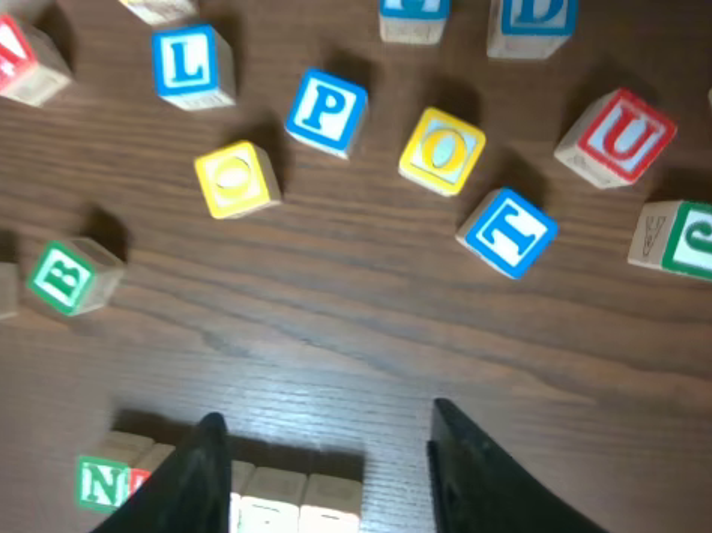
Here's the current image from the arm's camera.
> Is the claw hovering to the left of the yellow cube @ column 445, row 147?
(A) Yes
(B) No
A
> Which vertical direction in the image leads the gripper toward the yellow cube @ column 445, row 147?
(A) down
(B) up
B
